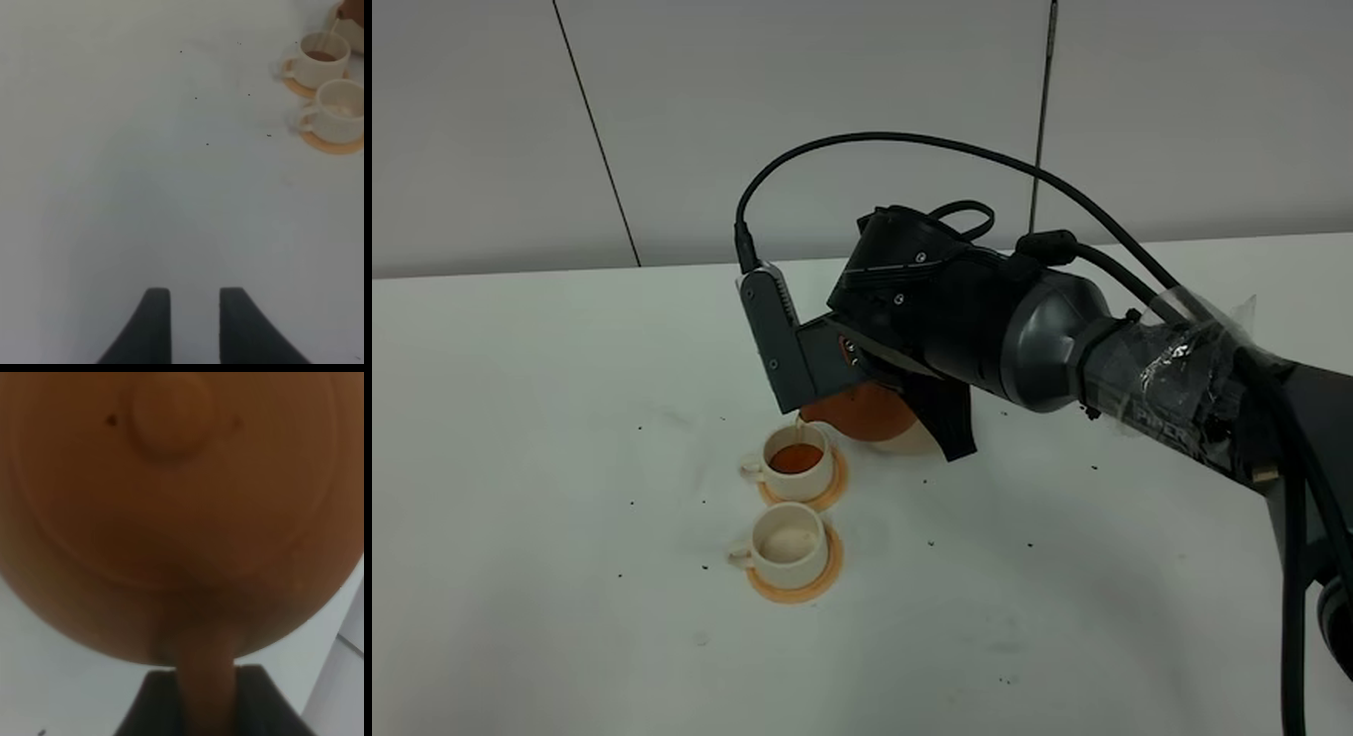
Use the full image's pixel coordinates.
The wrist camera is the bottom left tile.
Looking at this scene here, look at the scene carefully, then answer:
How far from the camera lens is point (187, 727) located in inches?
4.05

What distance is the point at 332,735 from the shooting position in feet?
1.462

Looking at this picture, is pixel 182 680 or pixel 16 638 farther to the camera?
pixel 16 638

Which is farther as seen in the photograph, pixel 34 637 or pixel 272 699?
pixel 34 637

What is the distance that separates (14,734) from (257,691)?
0.700ft

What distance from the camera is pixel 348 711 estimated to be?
432mm

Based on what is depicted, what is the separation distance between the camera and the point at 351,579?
405 mm

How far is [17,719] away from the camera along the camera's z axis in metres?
0.283

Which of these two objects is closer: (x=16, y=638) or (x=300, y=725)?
(x=300, y=725)

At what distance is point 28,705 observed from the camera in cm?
28.3

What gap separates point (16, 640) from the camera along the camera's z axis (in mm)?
260

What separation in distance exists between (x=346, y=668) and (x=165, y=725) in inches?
14.17

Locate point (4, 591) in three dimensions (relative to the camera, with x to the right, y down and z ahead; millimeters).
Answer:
(-71, 15, 244)

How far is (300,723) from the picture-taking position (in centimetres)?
9.4

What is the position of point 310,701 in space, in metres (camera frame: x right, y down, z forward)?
(0.095, 0.108, 0.455)

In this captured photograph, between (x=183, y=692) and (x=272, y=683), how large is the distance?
0.016 m

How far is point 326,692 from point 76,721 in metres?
0.209
